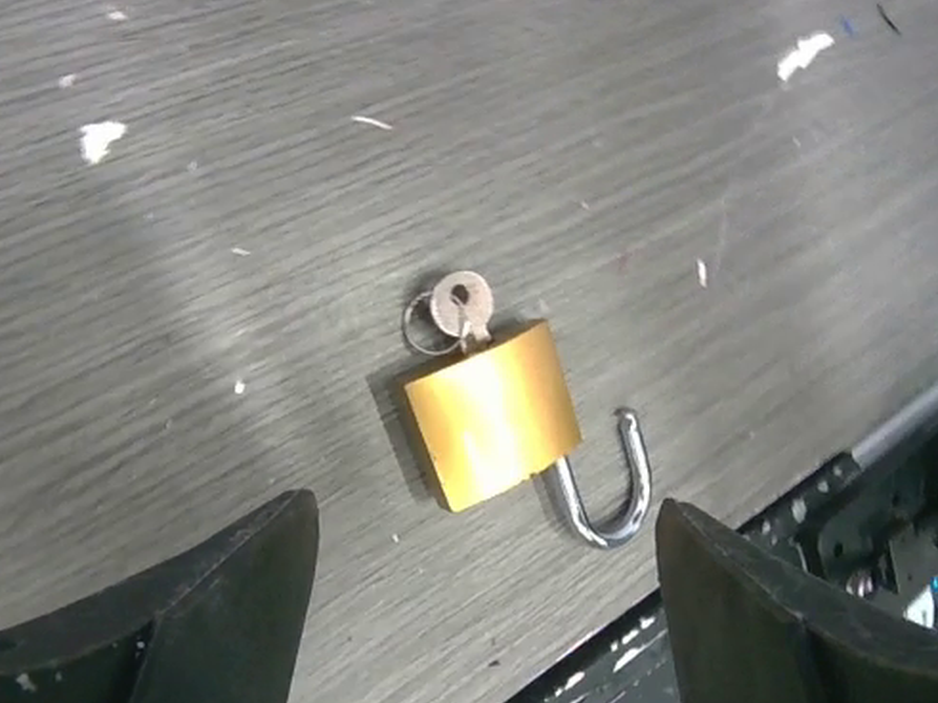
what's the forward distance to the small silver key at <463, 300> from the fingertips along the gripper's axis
It's 3.0 in.

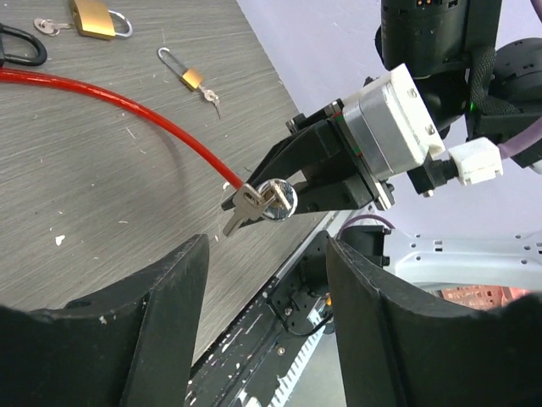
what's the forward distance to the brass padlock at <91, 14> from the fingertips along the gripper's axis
It's 13.7 in.

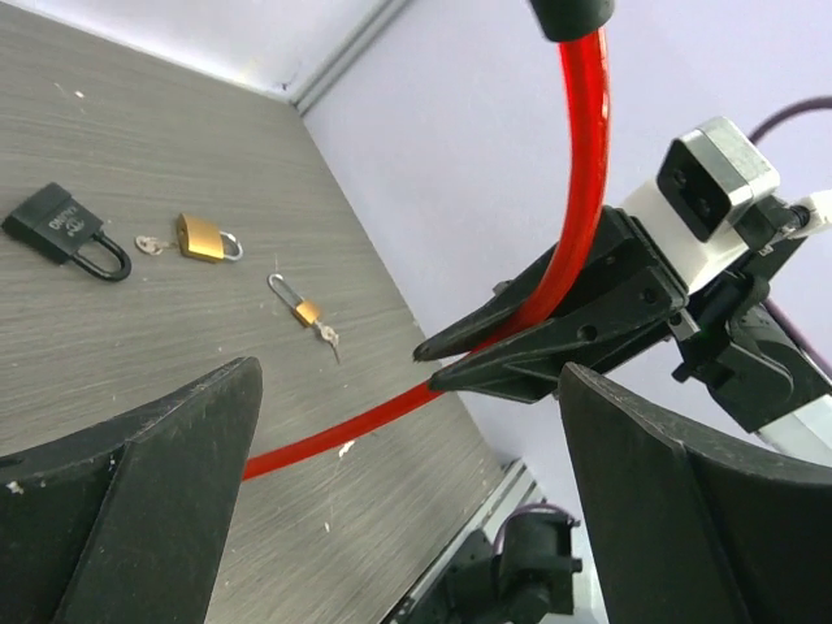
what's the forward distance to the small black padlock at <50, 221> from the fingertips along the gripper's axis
It's 8.7 in.

